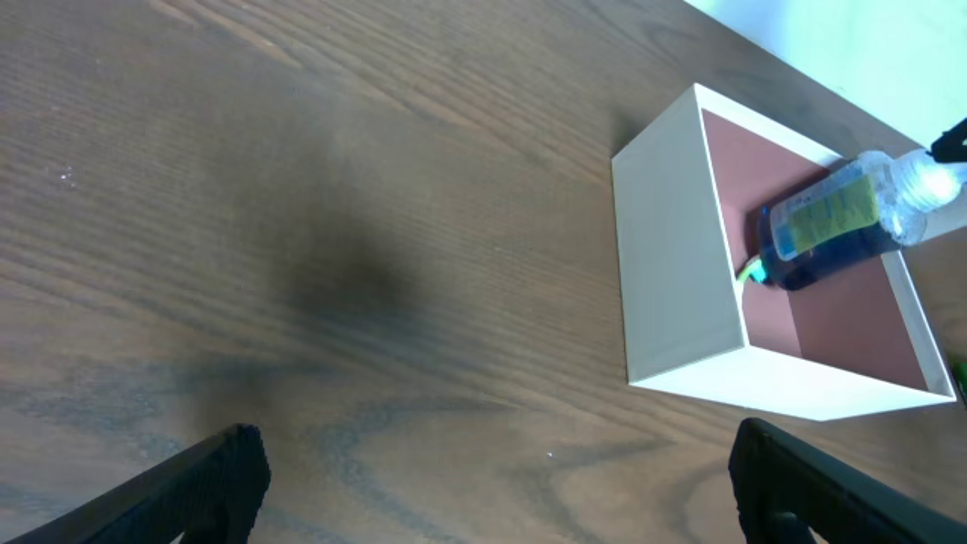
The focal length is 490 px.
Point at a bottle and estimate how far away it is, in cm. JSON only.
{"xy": [854, 218], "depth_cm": 35.2}
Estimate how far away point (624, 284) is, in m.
0.351
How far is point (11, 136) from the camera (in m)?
0.224
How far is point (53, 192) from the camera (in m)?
0.223
